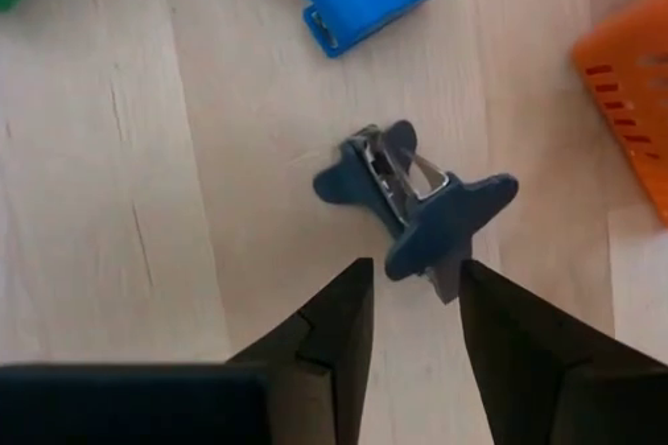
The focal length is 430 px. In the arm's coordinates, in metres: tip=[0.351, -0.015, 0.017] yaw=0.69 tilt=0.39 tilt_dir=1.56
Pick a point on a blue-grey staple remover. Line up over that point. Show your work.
Blue-grey staple remover: at (412, 197)
Spot straight below the gripper: (412, 272)
Offset right in the picture ≈ 0.001 m
Offset up in the picture ≈ 0.020 m
Picture right, in the arm's axes = (cos(yaw), sin(yaw)) = (cos(0.69), sin(0.69)) = (0.771, 0.637)
Picture up, in the arm's axes = (-sin(yaw), cos(yaw)) = (-0.637, 0.771)
Move = offset right × picture right + offset up × picture up = 0.001 × (0.771, 0.637) + 0.020 × (-0.637, 0.771) = (-0.012, 0.016) m
Target = tip + move = (0.351, -0.015) + (-0.012, 0.016) = (0.339, 0.001) m
Distance to move = √((-0.012)² + 0.016²) = 0.02000 m
Lined up before the move (within 0.02 m)? 0.02000 ≥ 0.02, so no
